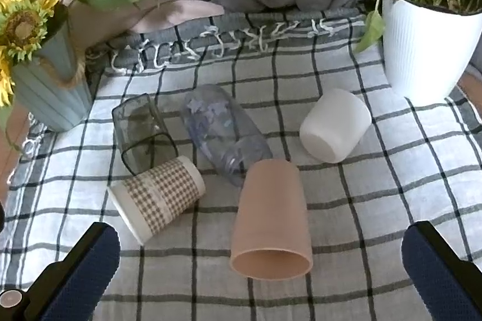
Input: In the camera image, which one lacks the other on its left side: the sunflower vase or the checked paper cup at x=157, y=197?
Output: The sunflower vase.
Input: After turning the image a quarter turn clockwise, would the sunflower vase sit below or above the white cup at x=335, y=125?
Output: Above.
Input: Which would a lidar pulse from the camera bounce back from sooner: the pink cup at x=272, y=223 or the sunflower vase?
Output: The pink cup.
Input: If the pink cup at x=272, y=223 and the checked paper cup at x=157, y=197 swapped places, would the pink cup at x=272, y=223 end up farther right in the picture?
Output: No.
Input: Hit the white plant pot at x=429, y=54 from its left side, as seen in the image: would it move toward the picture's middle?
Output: No.
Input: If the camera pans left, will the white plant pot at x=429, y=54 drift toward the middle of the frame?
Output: No.
